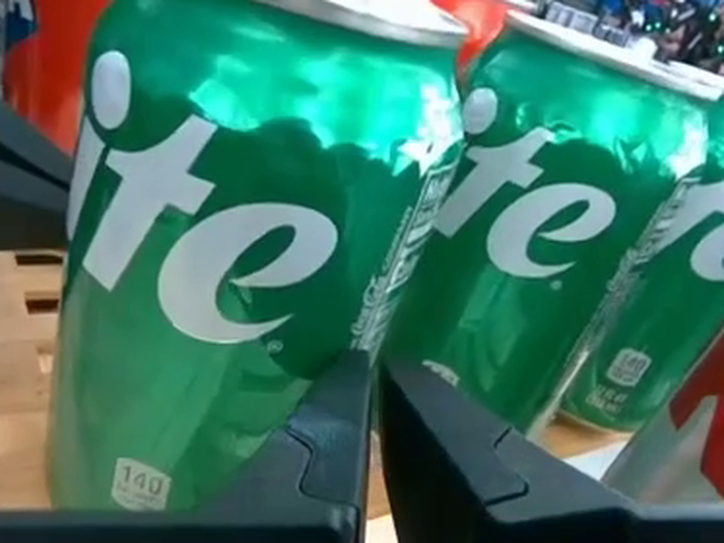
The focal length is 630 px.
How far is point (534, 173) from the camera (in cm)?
13.8
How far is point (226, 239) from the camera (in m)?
0.09
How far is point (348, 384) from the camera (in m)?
0.09
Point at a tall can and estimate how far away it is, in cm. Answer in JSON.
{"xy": [270, 144], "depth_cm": 8.3}
